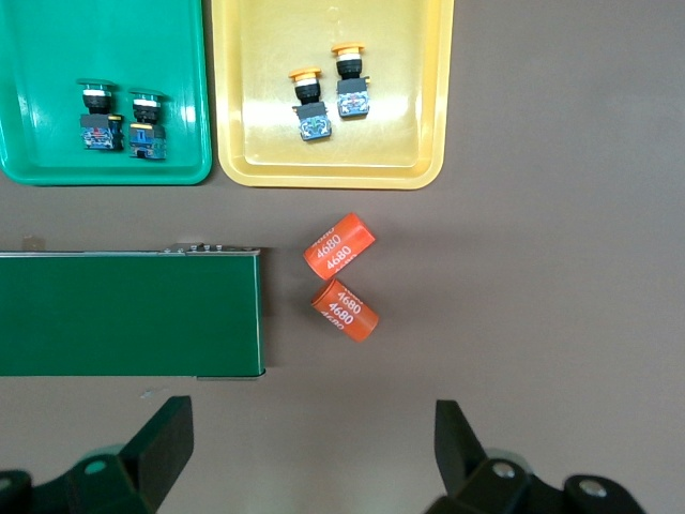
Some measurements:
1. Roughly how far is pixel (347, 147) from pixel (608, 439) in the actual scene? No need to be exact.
570 millimetres.
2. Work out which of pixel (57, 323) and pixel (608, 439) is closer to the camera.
Pixel (57, 323).
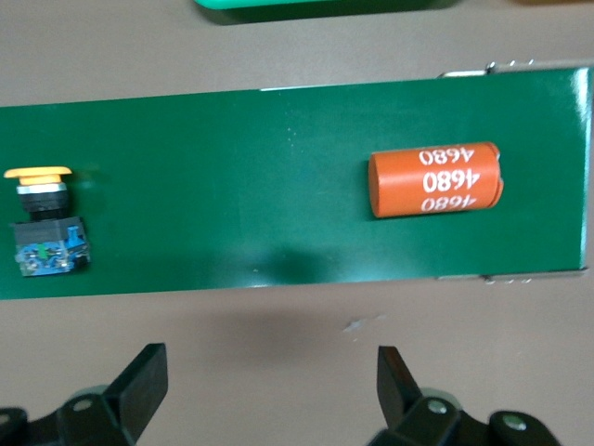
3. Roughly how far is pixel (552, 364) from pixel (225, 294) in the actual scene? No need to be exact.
338 millimetres.
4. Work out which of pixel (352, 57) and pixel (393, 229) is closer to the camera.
Pixel (393, 229).
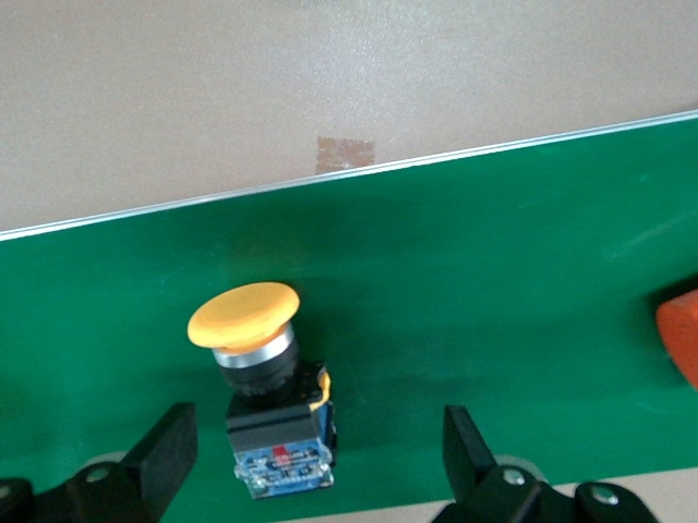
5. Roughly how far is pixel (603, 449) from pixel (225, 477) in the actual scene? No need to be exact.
165 millimetres.
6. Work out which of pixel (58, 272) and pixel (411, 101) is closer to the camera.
Pixel (58, 272).
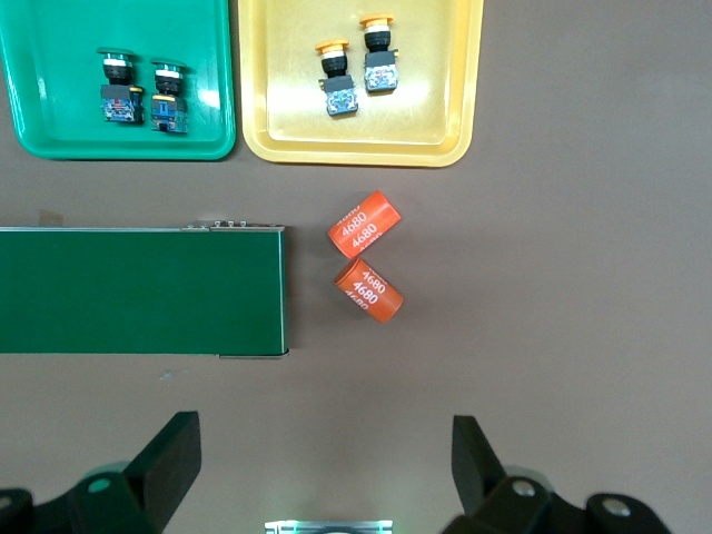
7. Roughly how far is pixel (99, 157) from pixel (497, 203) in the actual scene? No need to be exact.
487 millimetres.
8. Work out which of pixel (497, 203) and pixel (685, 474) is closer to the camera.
Pixel (497, 203).
